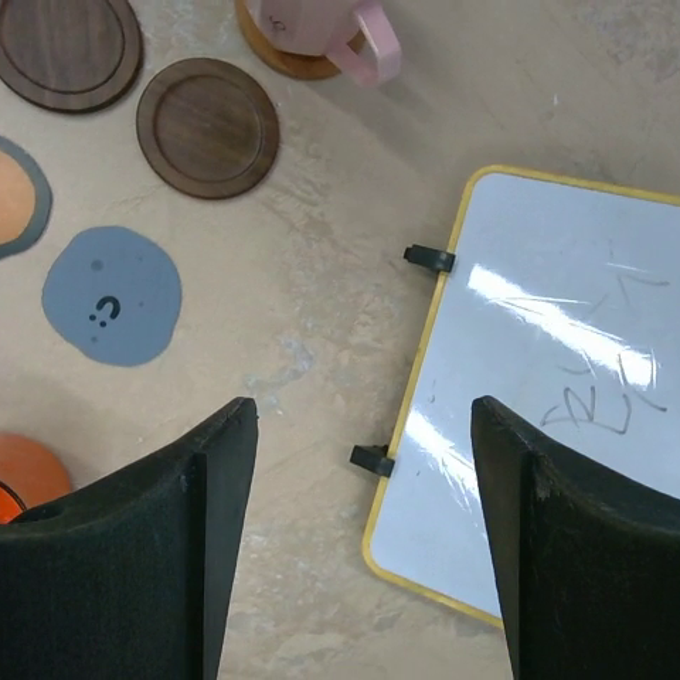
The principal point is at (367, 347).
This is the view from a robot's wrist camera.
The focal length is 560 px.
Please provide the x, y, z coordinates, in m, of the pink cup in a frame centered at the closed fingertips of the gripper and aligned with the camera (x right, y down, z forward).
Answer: (-0.037, -0.195, 0.160)
